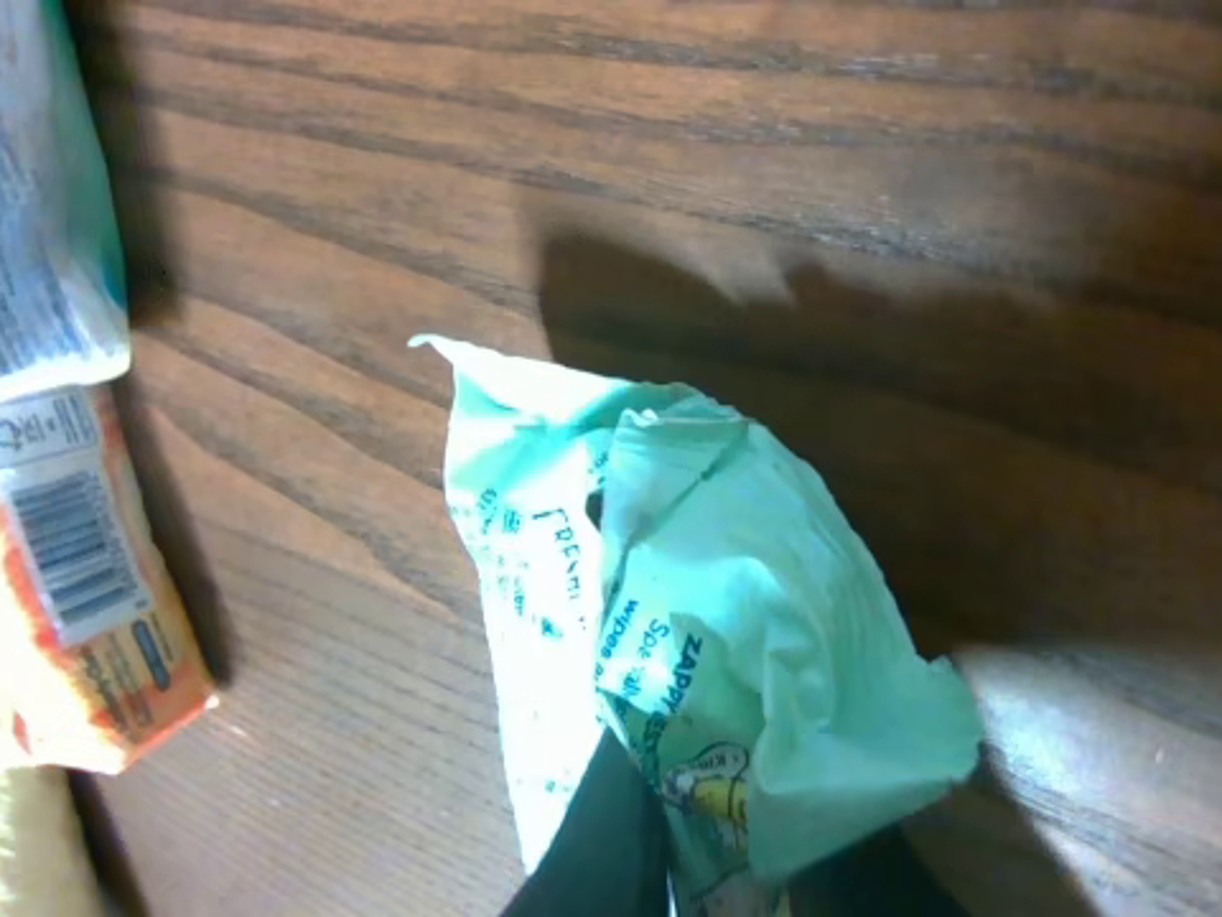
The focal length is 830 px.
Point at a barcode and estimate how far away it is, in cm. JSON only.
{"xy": [92, 589], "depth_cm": 14.9}
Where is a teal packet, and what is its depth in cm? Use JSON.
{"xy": [693, 615], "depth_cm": 7.5}
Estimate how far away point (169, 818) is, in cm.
20.1
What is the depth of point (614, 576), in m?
0.078
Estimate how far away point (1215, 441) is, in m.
0.077
